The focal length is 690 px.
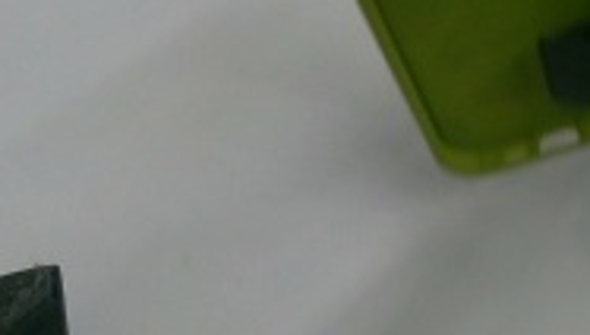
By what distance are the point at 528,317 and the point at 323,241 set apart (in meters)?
0.075

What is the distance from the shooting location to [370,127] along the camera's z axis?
27.5 cm

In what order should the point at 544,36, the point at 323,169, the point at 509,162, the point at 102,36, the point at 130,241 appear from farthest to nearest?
the point at 102,36, the point at 323,169, the point at 130,241, the point at 509,162, the point at 544,36

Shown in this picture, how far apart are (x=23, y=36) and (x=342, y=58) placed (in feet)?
0.425

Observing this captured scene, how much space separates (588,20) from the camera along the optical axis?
17.1cm

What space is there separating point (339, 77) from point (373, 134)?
3.4 centimetres

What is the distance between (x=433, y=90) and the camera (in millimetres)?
193

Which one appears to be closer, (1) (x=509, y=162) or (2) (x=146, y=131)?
(1) (x=509, y=162)

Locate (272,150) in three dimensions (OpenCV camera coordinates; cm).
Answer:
(-0.8, -0.6, 26.2)

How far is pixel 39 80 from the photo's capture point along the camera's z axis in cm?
27.4

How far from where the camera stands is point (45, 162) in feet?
0.818

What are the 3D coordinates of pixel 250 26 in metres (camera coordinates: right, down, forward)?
(-0.018, -0.060, 0.307)

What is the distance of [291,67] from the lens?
29.3cm

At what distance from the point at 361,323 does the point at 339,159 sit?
7.0cm

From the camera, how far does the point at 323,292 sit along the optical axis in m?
0.224

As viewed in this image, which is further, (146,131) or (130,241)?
(146,131)

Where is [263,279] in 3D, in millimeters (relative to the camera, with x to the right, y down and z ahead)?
(-10, 37, 225)

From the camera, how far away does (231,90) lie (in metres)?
0.281

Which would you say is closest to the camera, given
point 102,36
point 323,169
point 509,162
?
point 509,162

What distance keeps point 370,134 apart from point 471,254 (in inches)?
2.51

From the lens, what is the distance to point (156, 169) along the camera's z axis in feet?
0.825

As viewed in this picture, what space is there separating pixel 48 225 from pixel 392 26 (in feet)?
0.428

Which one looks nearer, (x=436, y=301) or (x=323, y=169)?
(x=436, y=301)
